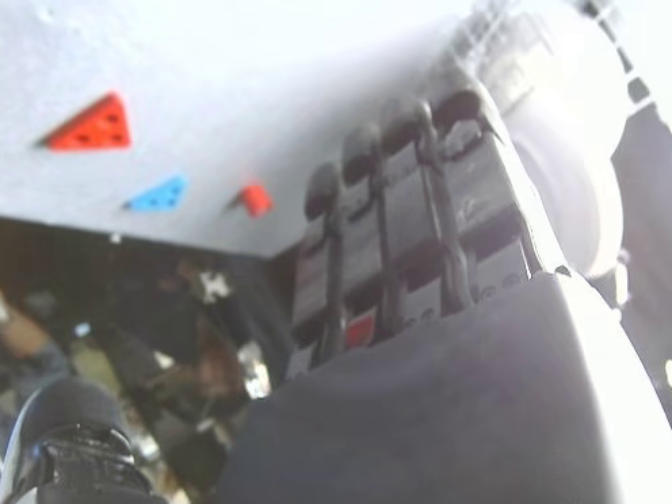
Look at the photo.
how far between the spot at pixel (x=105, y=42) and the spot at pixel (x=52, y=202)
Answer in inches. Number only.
6.1
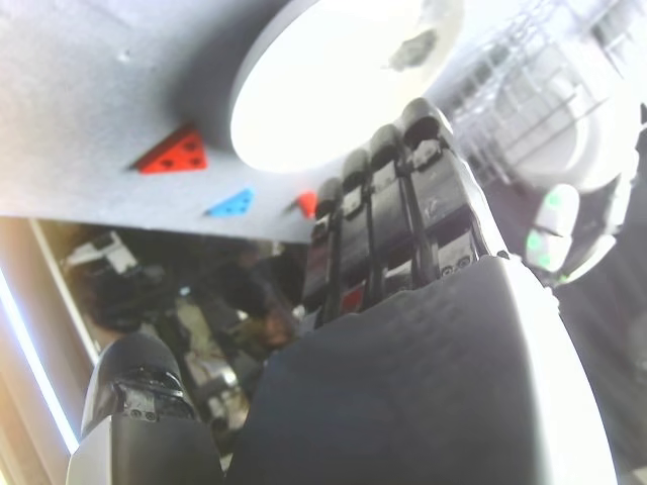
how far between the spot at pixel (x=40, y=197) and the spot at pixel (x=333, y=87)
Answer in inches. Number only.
8.9
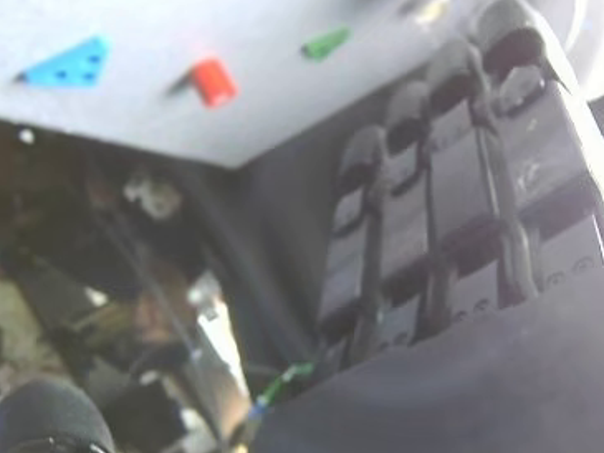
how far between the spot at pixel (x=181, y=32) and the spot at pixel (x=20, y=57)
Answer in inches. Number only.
4.3
